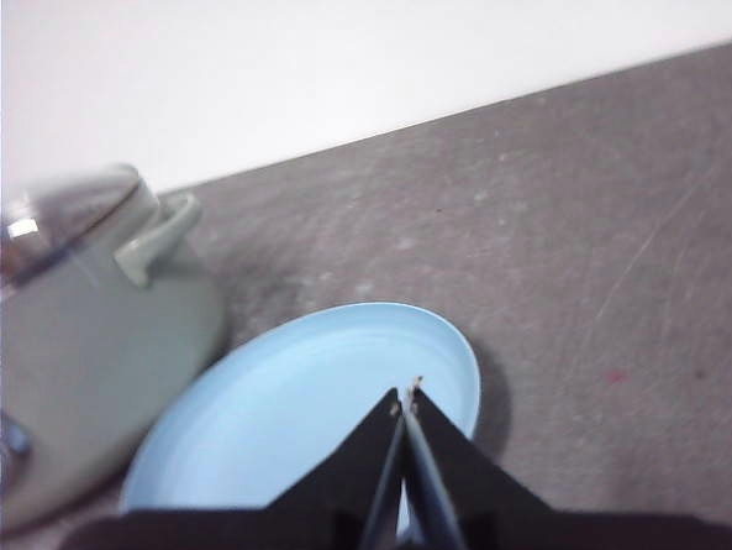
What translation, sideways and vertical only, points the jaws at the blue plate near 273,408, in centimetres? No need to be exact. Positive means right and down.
(-8, 12)
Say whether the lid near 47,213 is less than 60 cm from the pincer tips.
Yes
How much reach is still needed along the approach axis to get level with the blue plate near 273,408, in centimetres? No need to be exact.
18
